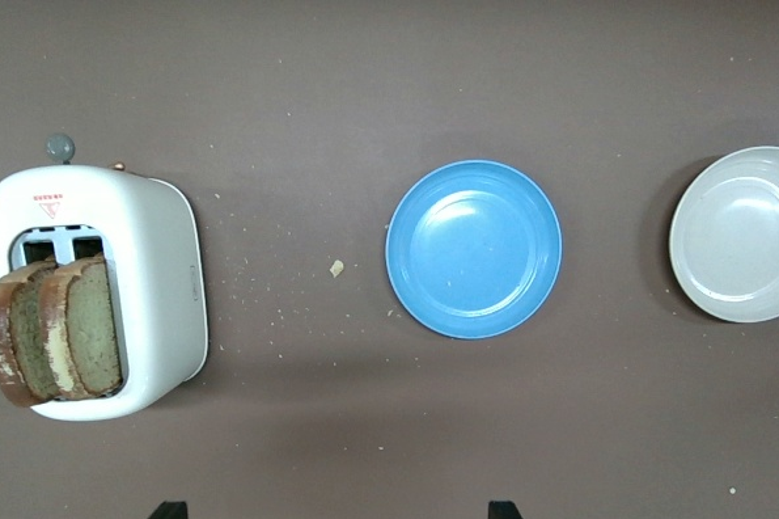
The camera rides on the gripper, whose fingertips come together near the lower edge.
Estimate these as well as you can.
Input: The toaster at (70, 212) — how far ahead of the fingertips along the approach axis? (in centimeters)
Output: 26.7 cm.
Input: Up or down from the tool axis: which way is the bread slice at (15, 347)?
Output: Move the gripper up.
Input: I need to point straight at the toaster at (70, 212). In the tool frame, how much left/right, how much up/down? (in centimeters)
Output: It's 24.2 cm left and 12.8 cm up.
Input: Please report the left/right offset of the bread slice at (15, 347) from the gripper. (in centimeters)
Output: Best guess: 25.1 cm left.
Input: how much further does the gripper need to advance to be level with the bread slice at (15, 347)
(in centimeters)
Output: Approximately 20.5 cm.
